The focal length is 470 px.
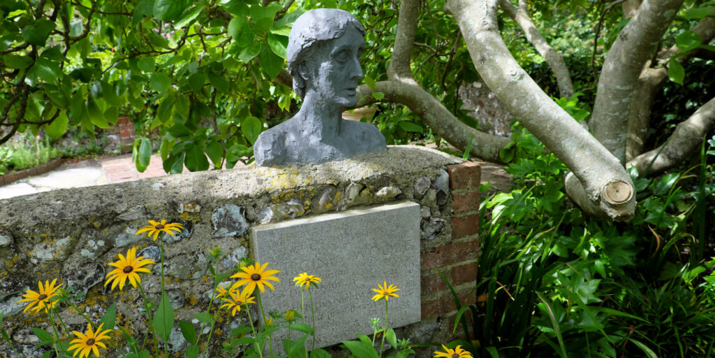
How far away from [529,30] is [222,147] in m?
2.63

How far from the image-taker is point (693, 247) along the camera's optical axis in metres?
2.42

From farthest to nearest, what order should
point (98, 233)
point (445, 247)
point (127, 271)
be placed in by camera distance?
point (445, 247) > point (98, 233) > point (127, 271)

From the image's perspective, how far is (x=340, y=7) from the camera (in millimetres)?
3287

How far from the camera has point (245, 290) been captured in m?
1.12

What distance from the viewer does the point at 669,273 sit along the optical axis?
2500 millimetres

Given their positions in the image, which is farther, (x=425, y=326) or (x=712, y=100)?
(x=712, y=100)

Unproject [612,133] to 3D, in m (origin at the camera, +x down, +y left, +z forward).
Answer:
(-0.26, -1.42, 2.61)

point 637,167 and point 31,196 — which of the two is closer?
point 31,196

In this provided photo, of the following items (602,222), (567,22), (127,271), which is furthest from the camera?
(567,22)

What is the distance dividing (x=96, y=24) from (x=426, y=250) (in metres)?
2.72

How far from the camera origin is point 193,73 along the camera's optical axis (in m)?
2.29

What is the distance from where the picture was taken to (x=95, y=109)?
2.17m

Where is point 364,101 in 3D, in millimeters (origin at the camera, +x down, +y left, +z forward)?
(-544, -47, 3301)

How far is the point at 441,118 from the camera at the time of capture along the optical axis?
3.10 metres

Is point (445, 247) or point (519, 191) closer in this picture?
point (445, 247)

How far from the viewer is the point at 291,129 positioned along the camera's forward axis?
1.75 meters

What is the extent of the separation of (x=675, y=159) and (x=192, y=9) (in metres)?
2.81

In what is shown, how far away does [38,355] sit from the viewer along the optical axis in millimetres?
1414

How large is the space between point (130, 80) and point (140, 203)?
1170 millimetres

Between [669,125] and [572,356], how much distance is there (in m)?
2.57

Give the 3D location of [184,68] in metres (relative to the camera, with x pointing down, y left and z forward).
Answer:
(-0.61, 0.96, 2.59)

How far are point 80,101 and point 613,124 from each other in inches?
106
